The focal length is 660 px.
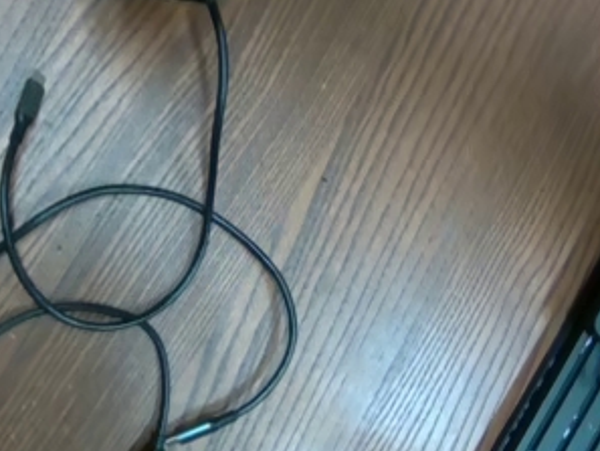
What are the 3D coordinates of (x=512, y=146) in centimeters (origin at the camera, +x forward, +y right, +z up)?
(45.2, 13.5, 5.0)

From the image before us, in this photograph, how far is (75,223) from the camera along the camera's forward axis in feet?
1.159

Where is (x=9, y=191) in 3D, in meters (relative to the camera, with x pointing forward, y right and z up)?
(0.341, -0.158, 0.019)

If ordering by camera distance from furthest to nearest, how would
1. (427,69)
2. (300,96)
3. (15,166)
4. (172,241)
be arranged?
(427,69) → (300,96) → (172,241) → (15,166)

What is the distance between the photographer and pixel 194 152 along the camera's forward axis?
0.377m

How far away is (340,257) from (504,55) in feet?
0.560

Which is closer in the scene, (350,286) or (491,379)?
(350,286)

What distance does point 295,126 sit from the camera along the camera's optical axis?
0.399 metres

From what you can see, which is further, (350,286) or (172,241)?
(350,286)

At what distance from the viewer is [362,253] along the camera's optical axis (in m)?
0.415

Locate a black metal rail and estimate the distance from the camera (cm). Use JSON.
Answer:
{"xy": [568, 405], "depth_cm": 44.8}

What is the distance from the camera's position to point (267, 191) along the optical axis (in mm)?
393

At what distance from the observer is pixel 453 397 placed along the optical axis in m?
0.437

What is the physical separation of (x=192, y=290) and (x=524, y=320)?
0.738 ft

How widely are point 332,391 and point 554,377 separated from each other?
151mm

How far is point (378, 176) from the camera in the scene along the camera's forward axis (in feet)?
1.374

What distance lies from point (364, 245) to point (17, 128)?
0.706ft

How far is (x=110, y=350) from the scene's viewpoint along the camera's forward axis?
359 millimetres
